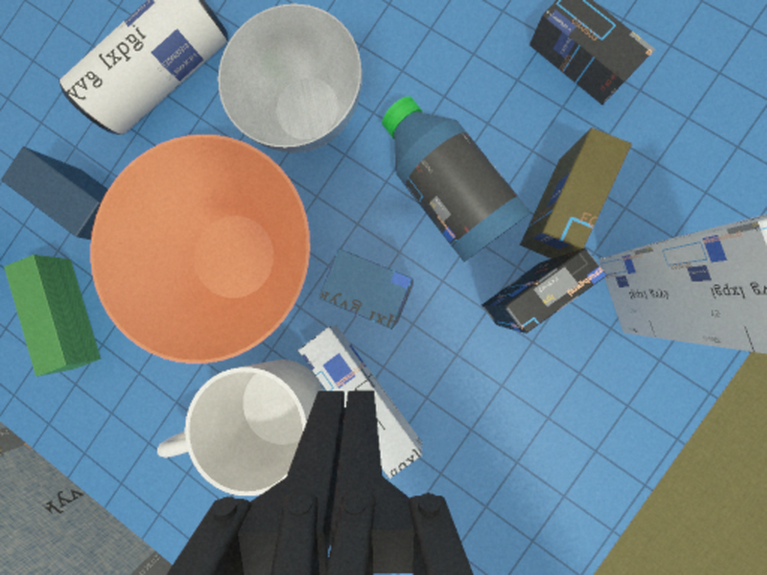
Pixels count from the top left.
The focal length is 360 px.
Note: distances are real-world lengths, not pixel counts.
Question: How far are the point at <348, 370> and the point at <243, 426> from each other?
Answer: 108 millimeters

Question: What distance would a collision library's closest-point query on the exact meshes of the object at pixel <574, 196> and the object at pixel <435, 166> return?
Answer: 9 millimeters

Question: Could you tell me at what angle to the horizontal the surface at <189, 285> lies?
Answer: 47°

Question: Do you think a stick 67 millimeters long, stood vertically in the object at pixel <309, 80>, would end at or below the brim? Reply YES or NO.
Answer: NO

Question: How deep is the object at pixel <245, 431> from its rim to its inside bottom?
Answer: 68 millimeters

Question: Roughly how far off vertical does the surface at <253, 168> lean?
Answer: 38°

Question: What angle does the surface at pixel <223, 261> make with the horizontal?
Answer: 0°

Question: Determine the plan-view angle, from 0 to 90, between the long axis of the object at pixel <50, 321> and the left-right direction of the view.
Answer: 70°

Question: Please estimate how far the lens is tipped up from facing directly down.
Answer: 6°

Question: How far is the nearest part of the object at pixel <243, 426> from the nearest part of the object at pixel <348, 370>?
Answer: 8 millimeters

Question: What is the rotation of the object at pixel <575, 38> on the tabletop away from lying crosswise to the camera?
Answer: 44°

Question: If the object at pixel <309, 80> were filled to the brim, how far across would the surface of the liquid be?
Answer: 107 millimeters

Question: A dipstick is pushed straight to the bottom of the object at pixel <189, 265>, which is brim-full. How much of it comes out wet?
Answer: 53 millimeters

